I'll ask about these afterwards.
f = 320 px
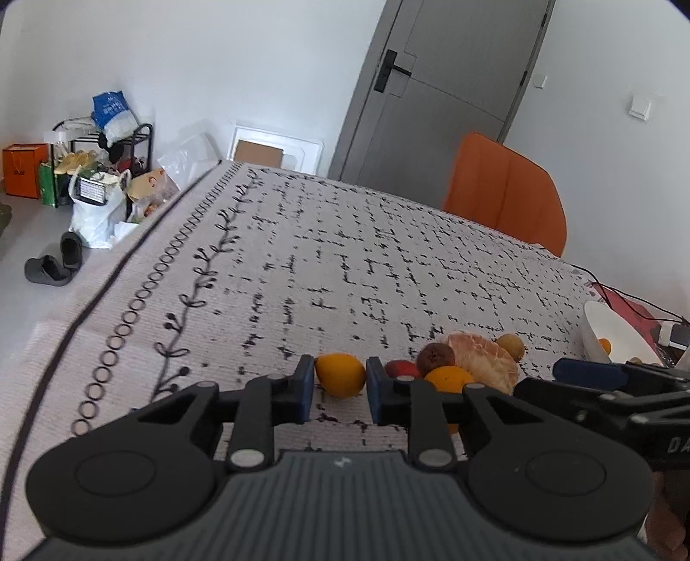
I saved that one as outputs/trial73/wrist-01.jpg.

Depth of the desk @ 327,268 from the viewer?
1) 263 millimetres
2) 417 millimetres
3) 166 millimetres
1
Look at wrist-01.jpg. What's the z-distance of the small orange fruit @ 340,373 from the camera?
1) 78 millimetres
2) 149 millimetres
2
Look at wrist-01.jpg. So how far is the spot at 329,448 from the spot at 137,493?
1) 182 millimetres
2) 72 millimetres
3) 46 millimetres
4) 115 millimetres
4
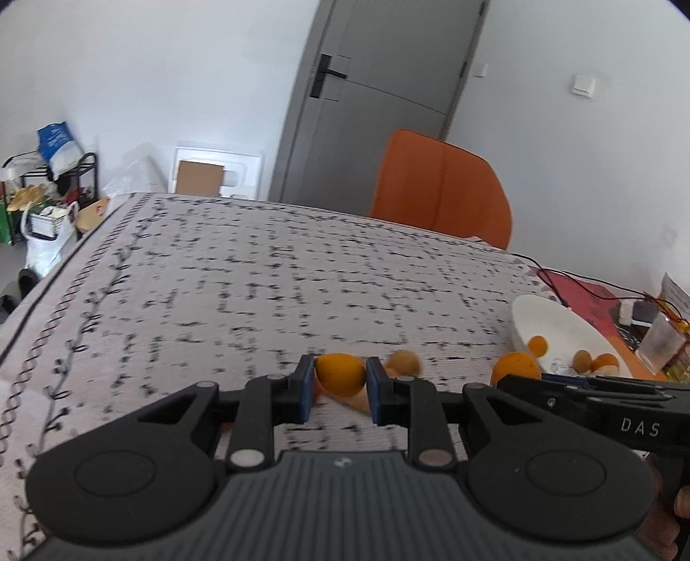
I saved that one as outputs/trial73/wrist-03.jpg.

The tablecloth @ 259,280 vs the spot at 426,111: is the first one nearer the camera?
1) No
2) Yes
2
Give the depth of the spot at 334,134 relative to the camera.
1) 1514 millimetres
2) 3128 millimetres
1
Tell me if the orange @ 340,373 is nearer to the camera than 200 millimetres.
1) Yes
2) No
1
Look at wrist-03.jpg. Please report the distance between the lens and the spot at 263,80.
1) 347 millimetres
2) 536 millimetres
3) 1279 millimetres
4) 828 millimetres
3
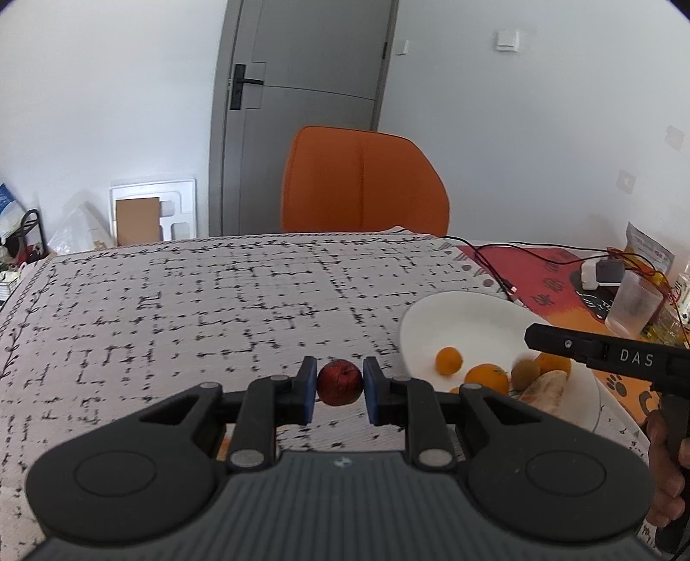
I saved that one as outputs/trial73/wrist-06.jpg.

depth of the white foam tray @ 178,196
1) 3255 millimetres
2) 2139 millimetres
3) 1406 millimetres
3
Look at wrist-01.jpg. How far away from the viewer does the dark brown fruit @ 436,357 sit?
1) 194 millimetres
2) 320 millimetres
1
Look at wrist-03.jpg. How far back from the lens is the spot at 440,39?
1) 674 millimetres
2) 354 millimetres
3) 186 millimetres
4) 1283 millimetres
4
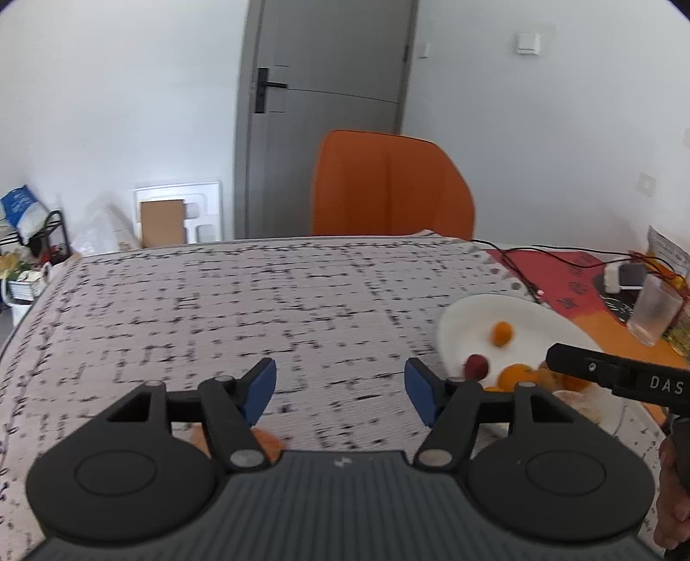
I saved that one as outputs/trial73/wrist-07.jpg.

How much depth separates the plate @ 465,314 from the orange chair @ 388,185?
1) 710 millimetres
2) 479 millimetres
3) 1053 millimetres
2
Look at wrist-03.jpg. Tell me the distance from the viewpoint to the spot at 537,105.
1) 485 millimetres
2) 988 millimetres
2
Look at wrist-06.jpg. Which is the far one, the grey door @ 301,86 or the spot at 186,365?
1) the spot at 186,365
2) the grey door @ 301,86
2
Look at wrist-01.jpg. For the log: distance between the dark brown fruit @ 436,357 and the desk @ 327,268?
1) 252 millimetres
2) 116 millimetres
2
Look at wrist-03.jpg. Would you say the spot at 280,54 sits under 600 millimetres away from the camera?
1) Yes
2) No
2
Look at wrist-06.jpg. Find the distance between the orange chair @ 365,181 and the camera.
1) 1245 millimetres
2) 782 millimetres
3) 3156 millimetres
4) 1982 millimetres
2
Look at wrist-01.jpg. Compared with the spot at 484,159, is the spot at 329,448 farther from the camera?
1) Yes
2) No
2
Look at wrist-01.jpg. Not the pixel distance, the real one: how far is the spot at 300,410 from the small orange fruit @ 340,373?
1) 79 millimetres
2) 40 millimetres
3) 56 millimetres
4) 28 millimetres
3
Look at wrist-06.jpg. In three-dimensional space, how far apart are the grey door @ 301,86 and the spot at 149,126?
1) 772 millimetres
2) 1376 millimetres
1
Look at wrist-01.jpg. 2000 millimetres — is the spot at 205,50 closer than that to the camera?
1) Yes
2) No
1
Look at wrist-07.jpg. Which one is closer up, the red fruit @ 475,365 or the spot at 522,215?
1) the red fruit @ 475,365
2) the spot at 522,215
1
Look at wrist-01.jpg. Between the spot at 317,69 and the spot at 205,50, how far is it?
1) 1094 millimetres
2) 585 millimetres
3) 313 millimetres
2
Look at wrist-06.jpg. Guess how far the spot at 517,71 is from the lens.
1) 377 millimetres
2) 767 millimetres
2
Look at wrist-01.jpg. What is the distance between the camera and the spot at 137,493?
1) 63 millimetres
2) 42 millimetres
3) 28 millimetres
2
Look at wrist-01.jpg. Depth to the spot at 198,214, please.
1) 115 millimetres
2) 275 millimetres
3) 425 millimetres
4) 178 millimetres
2
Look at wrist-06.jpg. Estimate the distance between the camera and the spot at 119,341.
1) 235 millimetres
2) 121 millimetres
1
